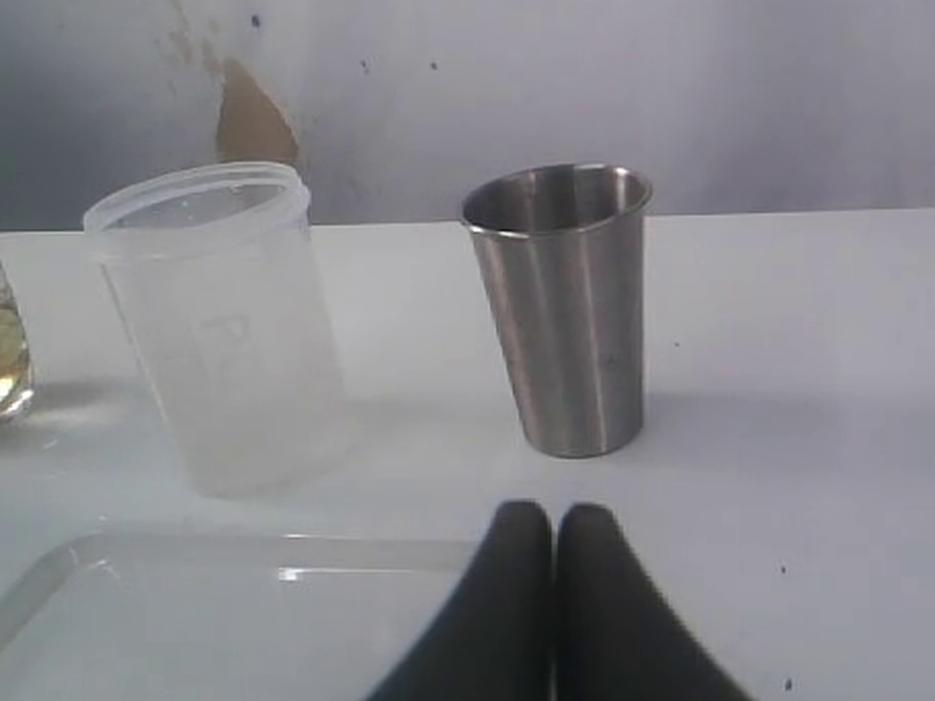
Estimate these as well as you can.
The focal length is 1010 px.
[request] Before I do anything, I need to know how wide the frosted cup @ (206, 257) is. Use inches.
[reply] 3.5 in
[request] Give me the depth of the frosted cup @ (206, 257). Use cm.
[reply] 44.6 cm
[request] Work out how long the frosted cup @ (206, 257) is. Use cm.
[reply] 16.3 cm
